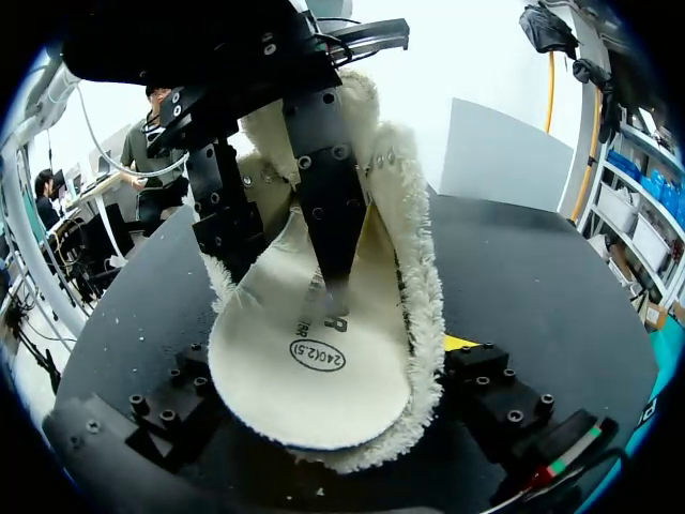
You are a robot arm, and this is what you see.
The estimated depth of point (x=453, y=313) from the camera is 5.3 in.
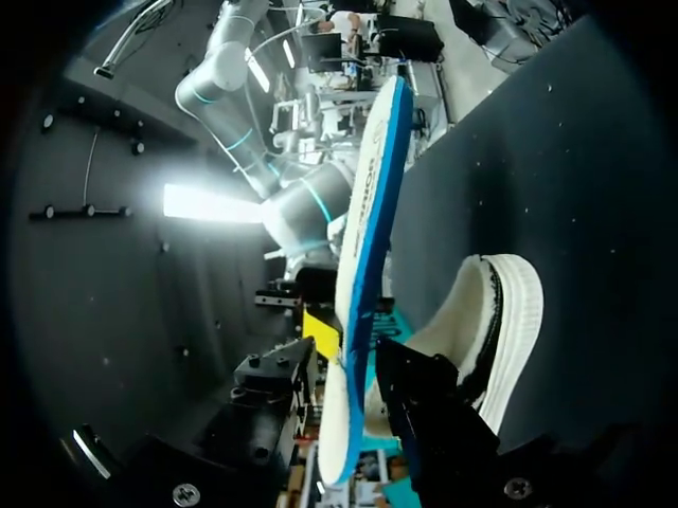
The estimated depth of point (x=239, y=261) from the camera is 148.6 in.
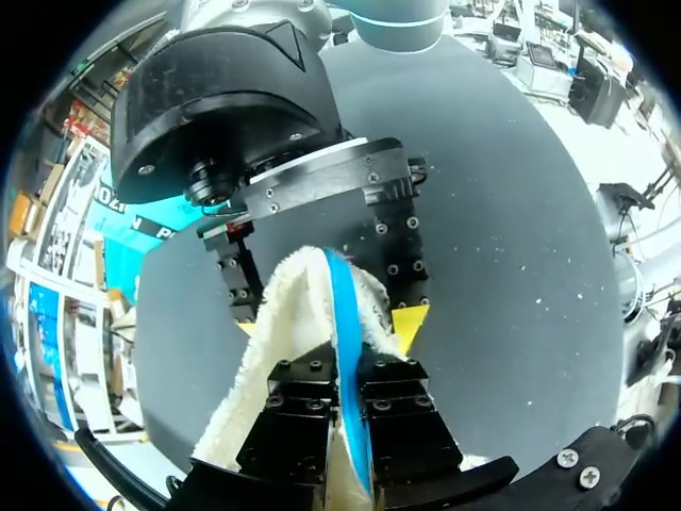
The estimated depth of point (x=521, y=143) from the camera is 5.8 in.
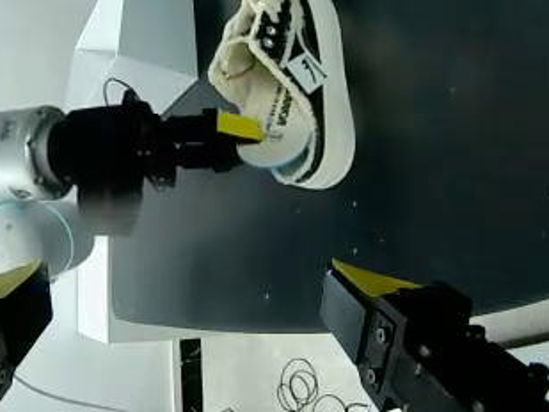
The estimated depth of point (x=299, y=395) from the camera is 51.4 in.
